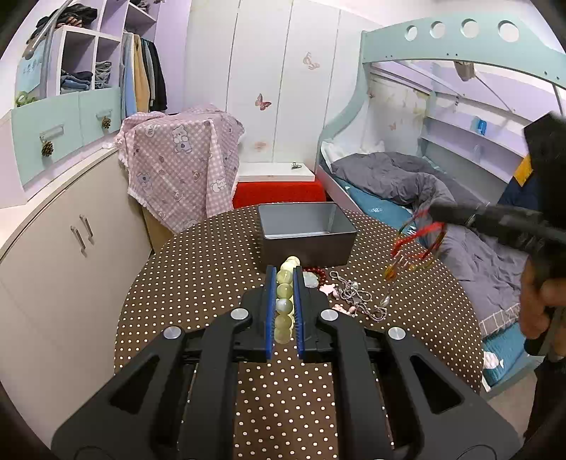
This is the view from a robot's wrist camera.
### Tell me how far it is between the point at (304, 187) and the point at (251, 242). (Unit: m)
1.22

### The point at (306, 87) is how far from the camera, in m?
1.48

### Camera distance of the point at (391, 160), in m?
1.50

### Need depth of the point at (429, 142) from the camera. (Unit: m)
1.80

